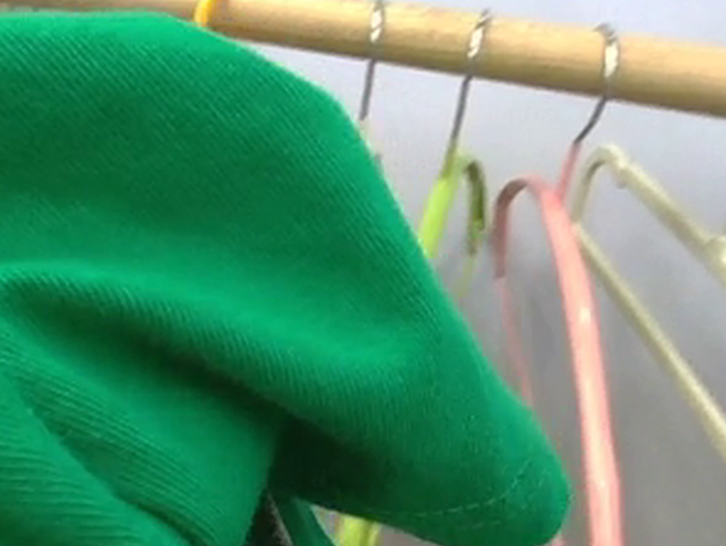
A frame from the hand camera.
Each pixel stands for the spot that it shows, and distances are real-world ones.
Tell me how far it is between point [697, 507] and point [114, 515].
approximately 26.5in
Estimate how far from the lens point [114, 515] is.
approximately 3.1in
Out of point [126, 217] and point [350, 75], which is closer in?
point [126, 217]
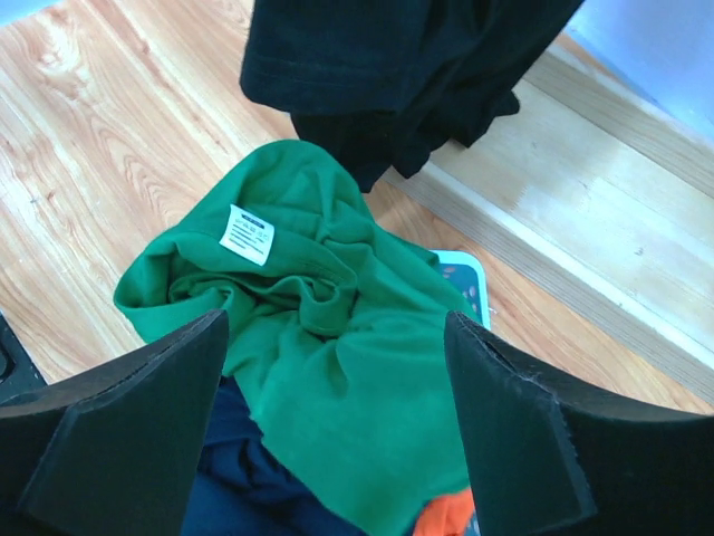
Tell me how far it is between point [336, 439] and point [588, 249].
approximately 14.5in
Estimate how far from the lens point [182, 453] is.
approximately 4.4in
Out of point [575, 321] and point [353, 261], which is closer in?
point [353, 261]
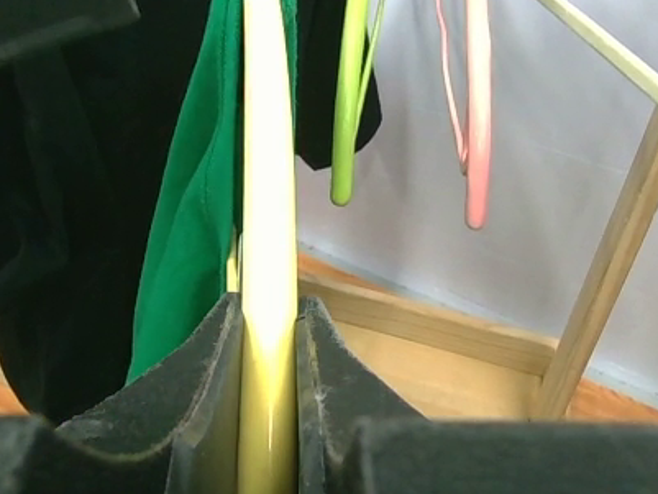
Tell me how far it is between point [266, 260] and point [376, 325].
approximately 24.9in
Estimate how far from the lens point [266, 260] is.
approximately 5.1in
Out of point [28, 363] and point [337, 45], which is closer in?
point [28, 363]
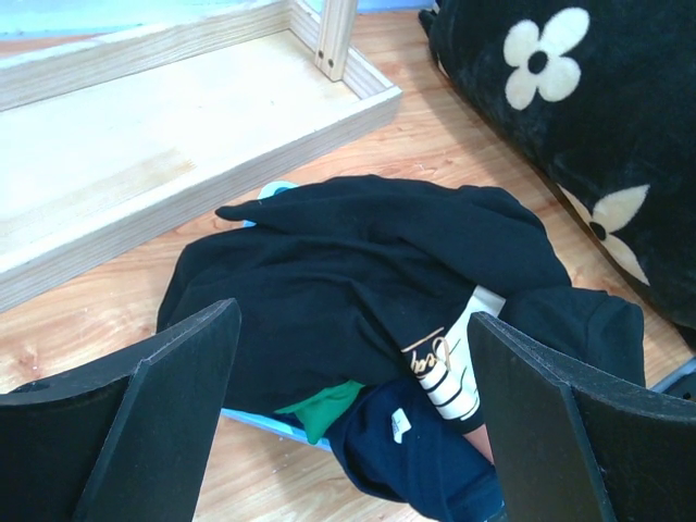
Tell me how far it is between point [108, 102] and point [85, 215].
approximately 6.3in
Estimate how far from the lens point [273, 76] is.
approximately 22.9in
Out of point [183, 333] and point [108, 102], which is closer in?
point [183, 333]
